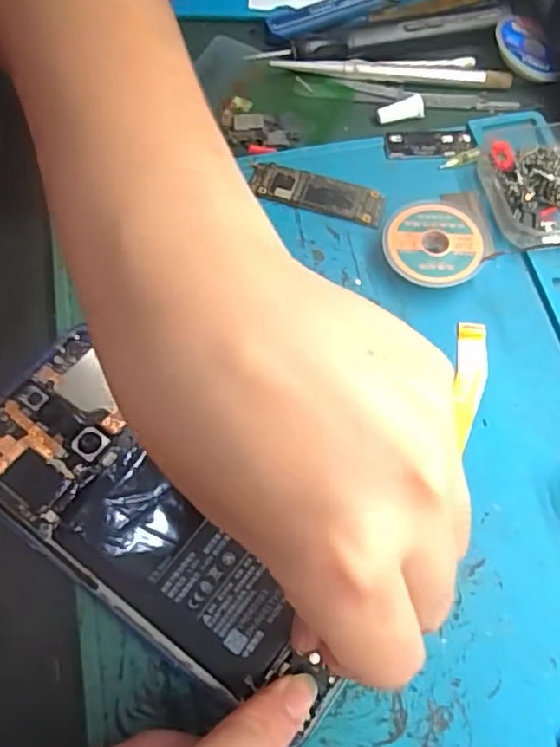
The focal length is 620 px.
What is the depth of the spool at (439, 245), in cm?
27.7
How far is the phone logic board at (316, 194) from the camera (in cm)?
29.4
